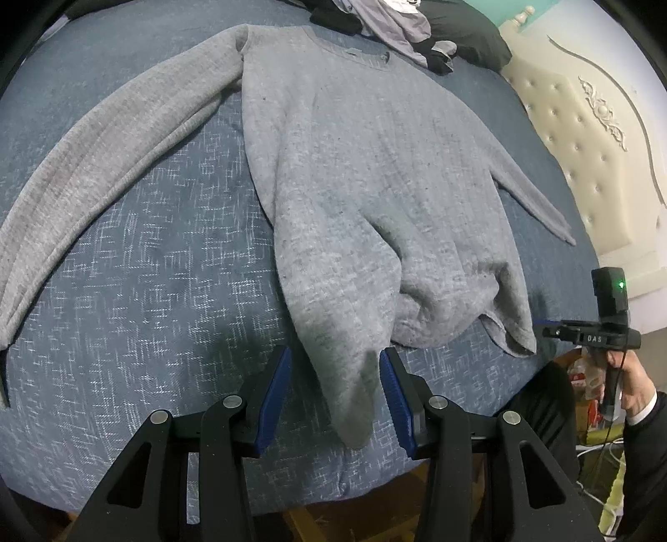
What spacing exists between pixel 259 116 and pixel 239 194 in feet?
0.275

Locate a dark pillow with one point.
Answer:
[466,37]

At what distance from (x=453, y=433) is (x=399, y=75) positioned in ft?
1.777

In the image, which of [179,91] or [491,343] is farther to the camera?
[491,343]

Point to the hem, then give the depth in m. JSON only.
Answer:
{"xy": [450, 316], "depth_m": 0.184}

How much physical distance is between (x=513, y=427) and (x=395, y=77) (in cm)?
51.7

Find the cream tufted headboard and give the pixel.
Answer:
(591,138)

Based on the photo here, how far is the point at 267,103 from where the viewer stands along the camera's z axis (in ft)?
0.671

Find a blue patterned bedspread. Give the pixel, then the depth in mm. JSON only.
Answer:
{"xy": [158, 267], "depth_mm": 159}

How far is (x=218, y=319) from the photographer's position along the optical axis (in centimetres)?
17.0

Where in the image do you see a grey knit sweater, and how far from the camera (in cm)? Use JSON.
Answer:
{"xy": [367, 166], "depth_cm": 24.9}

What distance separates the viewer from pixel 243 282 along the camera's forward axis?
0.185 m

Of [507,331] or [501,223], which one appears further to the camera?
[501,223]

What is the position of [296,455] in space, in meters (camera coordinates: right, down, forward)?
(-0.029, 0.130, 0.161)

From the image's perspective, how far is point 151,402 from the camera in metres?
0.129

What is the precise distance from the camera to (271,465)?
152 millimetres

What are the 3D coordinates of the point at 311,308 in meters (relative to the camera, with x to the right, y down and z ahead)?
(-0.013, 0.015, 0.147)

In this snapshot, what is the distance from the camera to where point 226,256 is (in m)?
0.187

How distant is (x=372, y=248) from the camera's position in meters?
0.169

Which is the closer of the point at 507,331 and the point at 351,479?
the point at 351,479

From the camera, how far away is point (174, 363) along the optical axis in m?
0.146

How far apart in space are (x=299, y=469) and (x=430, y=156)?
38.3 centimetres
